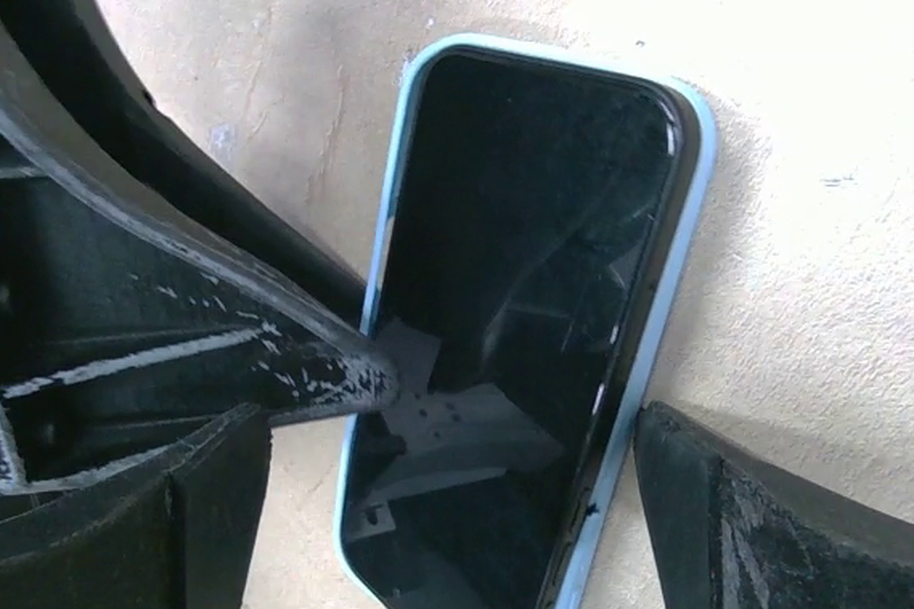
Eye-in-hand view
| lateral correction for the phone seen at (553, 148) | right |
| end effector approach offset of the phone | 3.4cm |
